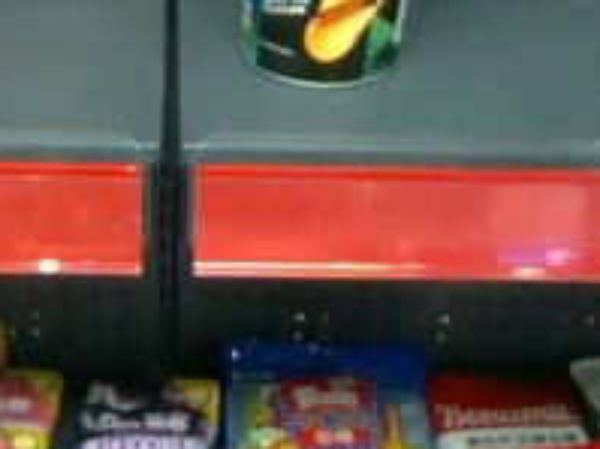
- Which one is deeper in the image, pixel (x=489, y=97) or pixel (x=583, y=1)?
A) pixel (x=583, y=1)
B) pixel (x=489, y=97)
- A
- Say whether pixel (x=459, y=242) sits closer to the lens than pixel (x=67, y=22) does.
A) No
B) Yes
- B
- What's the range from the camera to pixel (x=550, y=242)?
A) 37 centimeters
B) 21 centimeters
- A
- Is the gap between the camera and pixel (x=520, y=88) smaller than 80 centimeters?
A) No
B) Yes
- B
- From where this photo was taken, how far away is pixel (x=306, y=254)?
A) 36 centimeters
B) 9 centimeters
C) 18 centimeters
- A
